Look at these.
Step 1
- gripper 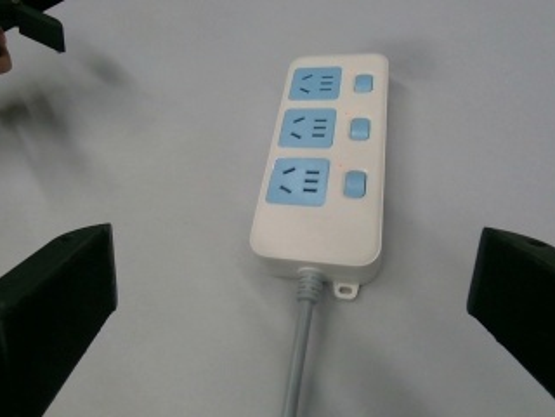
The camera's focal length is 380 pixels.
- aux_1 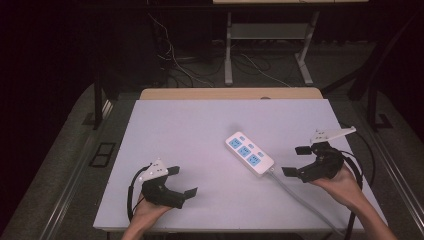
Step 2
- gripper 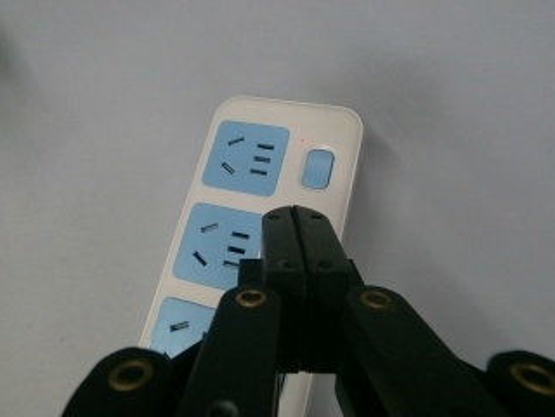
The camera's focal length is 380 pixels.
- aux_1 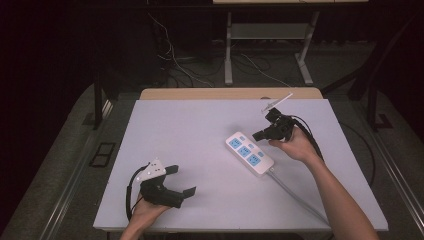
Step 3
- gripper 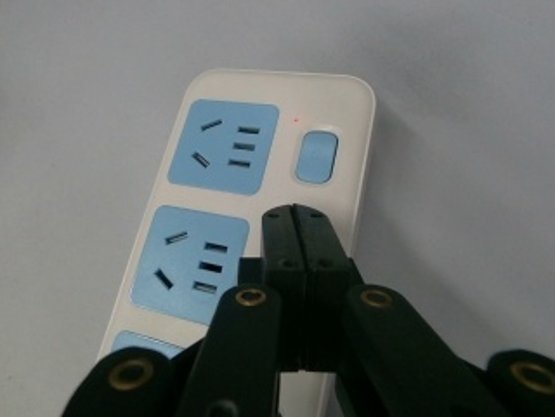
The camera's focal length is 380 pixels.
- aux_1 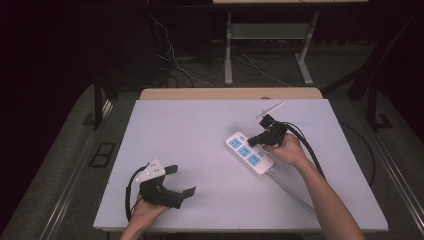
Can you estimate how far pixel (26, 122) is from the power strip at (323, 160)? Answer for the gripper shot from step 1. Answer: They're about 30.8 centimeters apart.
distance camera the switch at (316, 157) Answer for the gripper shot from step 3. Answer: About 12.1 centimeters.
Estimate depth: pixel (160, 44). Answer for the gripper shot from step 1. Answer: The camera is 38.4 centimeters from pixel (160, 44).
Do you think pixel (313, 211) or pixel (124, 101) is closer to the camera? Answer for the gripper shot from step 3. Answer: I'd say pixel (313, 211).
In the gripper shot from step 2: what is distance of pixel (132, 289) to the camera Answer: Approximately 18.7 centimeters.
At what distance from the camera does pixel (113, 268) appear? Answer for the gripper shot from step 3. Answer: That's 15.5 centimeters.
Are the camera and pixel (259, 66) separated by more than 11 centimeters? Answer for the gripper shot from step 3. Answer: Yep.
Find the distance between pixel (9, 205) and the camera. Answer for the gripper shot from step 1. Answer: The camera is 29.8 centimeters from pixel (9, 205).
